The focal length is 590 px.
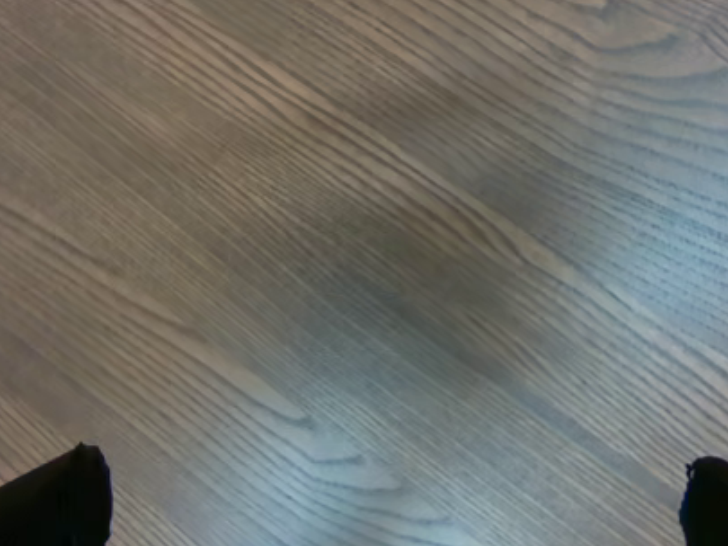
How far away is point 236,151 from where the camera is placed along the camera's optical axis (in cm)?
35.1

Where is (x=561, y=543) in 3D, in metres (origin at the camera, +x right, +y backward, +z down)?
(0.111, -0.320, 0.152)

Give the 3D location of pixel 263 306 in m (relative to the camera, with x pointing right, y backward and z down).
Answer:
(-0.059, -0.356, 0.020)

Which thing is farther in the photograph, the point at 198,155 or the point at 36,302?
the point at 36,302

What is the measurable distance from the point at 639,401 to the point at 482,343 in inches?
3.46

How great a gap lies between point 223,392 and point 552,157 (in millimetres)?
240

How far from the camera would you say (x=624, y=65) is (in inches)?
11.30

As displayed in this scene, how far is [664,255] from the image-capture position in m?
0.291

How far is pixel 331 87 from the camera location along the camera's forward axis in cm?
33.1

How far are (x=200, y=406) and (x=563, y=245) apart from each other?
0.241 meters

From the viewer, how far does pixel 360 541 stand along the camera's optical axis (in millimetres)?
354

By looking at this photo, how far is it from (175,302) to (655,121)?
29.4cm

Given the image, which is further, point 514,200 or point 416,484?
point 416,484

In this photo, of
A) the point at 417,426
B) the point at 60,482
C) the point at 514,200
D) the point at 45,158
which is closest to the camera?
the point at 60,482

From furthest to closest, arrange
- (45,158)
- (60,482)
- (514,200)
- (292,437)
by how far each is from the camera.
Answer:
(45,158), (292,437), (514,200), (60,482)

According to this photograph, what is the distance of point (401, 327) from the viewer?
33.3 cm

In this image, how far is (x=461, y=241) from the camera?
0.319m

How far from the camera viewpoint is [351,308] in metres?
0.340

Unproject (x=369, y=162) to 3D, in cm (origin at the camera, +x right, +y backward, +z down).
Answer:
(0.4, -32.9, -6.2)

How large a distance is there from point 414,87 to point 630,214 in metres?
0.133

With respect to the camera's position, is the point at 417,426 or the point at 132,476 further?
the point at 132,476

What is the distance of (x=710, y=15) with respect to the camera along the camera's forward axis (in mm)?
274

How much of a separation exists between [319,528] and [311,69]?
0.274 meters
